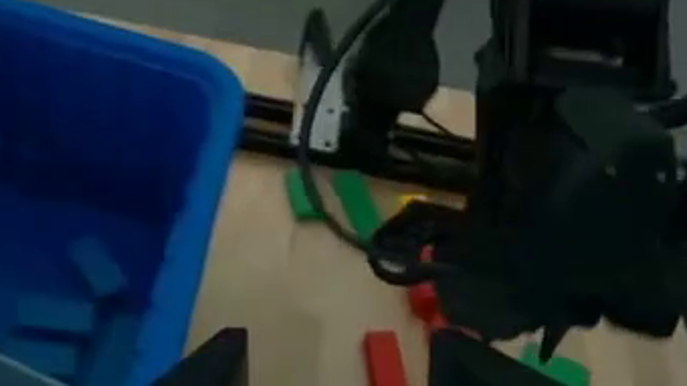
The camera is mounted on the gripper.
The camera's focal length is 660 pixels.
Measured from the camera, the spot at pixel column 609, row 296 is 15 in away.
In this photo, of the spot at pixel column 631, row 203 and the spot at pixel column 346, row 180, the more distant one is the spot at pixel column 346, row 180.
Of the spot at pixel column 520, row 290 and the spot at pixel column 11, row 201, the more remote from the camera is the spot at pixel column 11, row 201.
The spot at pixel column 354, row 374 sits 23 in from the camera.
